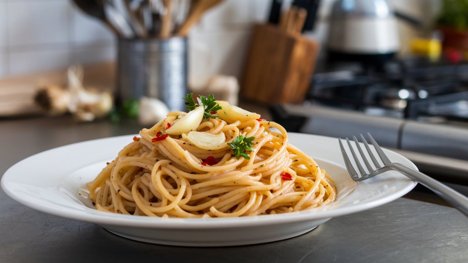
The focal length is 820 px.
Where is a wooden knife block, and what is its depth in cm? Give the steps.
Pixel: (278, 65)
Opposite edges: (261, 103), (293, 33)
Size in pixels = sqrt((293 - 261)**2 + (103 - 33)**2) = 77 px
Real size ~ 16.3 cm
Depth = focal length * real size / size in pixels = 820 * 16.3 / 77 = 173.6 cm
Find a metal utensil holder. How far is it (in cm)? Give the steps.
Pixel: (153, 70)
Opposite edges: (118, 60), (186, 80)
Size in pixels = sqrt((186 - 118)**2 + (80 - 60)**2) = 71 px
Real size ~ 13.0 cm
Depth = focal length * real size / size in pixels = 820 * 13.0 / 71 = 150.1 cm
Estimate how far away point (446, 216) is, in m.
0.96
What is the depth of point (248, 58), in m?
1.86
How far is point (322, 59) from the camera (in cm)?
202.5
